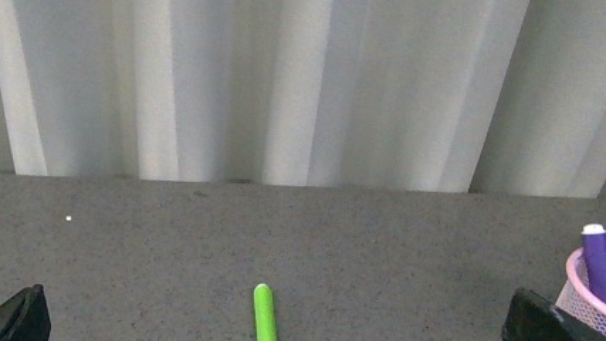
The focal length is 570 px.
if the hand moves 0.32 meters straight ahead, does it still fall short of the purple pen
no
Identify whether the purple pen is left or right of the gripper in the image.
right
